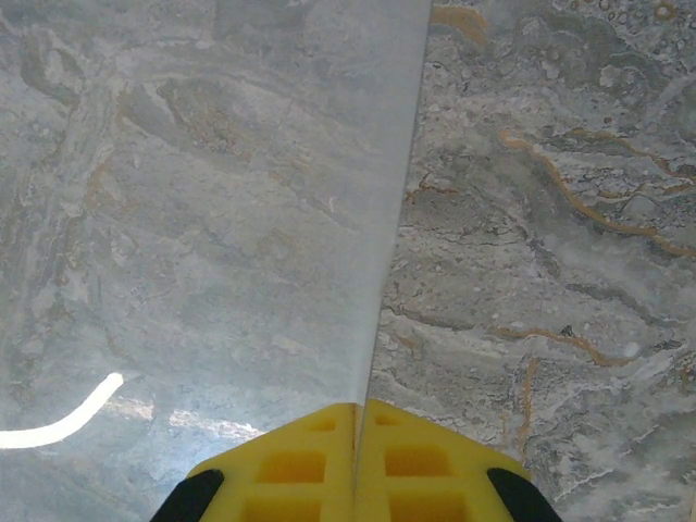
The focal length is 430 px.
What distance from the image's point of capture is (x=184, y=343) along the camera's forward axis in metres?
0.17

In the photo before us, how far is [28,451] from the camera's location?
0.19 metres

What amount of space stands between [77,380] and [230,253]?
9.1 centimetres

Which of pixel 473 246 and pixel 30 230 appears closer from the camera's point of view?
pixel 473 246

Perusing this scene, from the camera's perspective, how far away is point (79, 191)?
160 millimetres

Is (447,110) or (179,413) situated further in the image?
(179,413)

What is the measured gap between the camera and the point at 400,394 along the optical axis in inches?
6.08

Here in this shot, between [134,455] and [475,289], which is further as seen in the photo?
[134,455]

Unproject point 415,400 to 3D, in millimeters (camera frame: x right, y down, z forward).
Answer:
(24, 51, 154)

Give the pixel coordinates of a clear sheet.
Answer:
[218, 218]

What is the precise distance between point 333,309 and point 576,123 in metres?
0.10

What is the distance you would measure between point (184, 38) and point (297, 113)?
4.7cm

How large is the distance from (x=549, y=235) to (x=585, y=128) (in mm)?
34

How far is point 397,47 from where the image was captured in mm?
133

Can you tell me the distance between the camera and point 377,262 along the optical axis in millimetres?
147

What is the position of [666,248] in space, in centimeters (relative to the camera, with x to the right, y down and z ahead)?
(9.9, -0.4, 13.1)

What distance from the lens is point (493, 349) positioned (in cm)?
14.6

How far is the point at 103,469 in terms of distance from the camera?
0.602 feet
